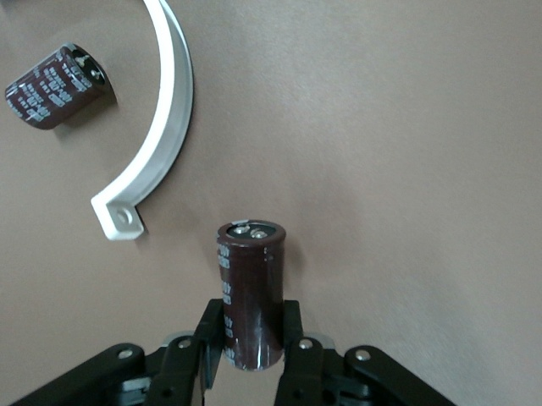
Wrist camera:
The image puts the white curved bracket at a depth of 169 millimetres.
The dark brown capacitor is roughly 26 millimetres across.
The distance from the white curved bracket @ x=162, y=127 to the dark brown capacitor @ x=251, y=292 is 96 millimetres.
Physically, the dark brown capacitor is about 66 millimetres in length.
